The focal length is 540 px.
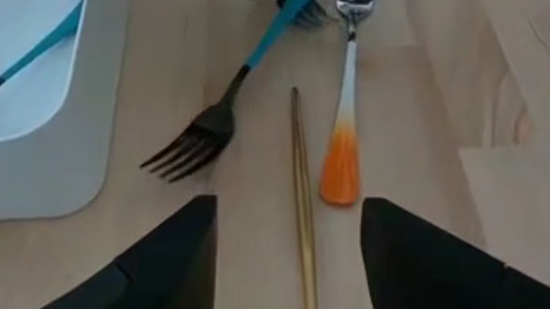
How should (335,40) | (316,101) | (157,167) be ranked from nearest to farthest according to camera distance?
(157,167), (316,101), (335,40)

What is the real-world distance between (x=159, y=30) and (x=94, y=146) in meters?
0.115

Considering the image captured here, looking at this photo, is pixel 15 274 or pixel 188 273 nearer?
pixel 188 273

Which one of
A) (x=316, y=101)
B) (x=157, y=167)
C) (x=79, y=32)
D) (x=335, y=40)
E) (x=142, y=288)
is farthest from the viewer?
(x=335, y=40)

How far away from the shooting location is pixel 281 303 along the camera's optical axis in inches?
10.10

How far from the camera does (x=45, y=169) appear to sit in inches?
9.49

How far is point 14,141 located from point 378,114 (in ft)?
0.640

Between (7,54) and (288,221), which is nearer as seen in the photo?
(288,221)

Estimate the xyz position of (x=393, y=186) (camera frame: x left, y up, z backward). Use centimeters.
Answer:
(-6.2, -1.7, -29.0)

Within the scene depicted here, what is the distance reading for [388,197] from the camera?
28.6 cm

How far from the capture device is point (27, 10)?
363mm

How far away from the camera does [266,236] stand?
0.275 metres

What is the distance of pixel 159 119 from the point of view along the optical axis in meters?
0.316

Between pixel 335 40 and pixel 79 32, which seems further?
pixel 335 40

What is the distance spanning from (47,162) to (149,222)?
6.4cm

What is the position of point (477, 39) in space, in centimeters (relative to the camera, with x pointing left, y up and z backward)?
(-12.8, 7.4, -34.7)

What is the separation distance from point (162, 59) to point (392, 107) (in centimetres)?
14.6

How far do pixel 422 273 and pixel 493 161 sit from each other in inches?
9.35

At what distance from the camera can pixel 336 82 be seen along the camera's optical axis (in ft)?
1.080

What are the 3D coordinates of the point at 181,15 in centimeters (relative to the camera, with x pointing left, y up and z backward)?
(6.4, 9.5, -36.4)

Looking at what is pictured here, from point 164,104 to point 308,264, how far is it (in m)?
0.130

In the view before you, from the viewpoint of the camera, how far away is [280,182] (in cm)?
29.2

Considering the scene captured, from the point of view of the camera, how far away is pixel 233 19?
14.21 inches
